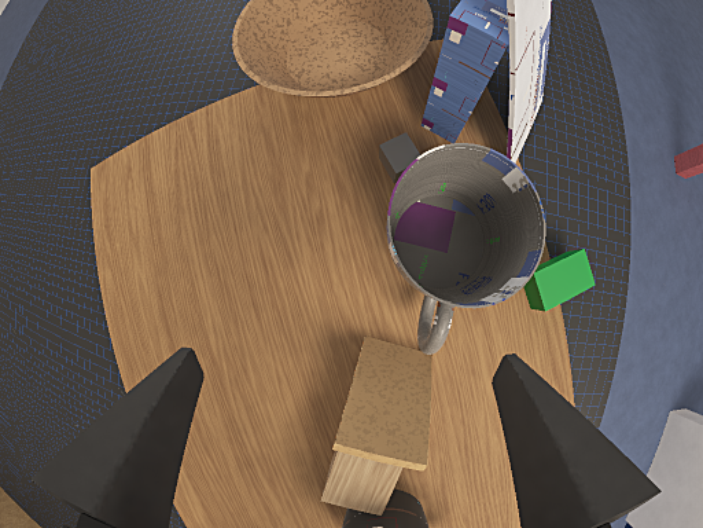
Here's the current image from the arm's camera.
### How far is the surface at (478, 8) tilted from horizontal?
about 0°

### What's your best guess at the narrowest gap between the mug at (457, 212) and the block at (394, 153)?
about 1.8 centimeters

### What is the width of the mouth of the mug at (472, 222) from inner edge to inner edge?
about 8.7 centimeters

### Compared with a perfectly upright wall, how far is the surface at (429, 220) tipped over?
about 90°

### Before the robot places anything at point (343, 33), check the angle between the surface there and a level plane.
about 0°

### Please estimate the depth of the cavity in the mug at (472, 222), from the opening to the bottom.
about 8.8 centimeters

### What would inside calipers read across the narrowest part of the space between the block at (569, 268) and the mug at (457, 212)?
about 3.4 centimeters

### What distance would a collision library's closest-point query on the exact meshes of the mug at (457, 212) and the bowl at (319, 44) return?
about 7.3 centimeters

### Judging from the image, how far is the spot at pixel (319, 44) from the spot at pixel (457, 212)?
about 20.7 centimeters

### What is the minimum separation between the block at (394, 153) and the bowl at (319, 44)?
about 4.2 centimeters

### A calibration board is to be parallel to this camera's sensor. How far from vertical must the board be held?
about 85°

